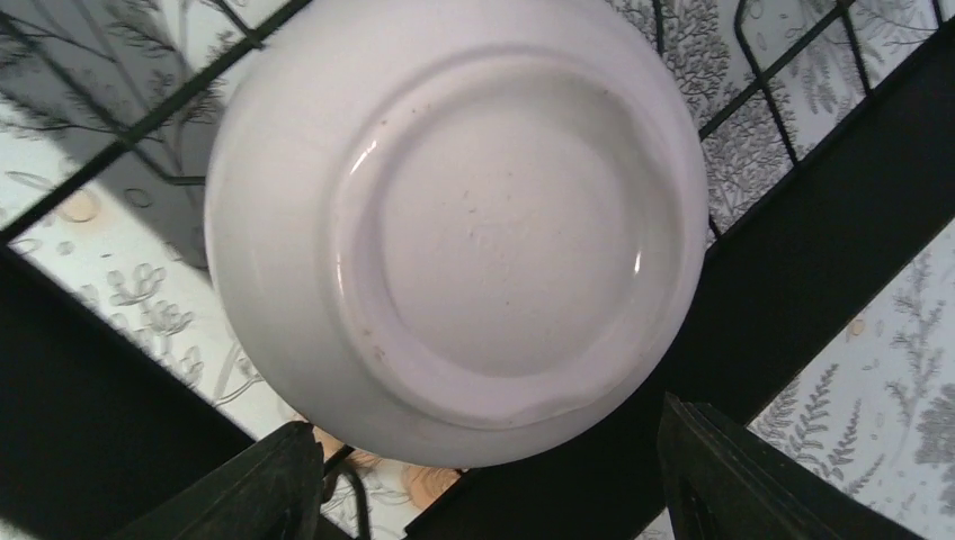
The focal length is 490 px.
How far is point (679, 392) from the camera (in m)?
0.12
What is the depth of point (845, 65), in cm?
18.1
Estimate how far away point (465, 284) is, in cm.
7.6
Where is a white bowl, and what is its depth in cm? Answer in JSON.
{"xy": [455, 207], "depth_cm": 7.3}
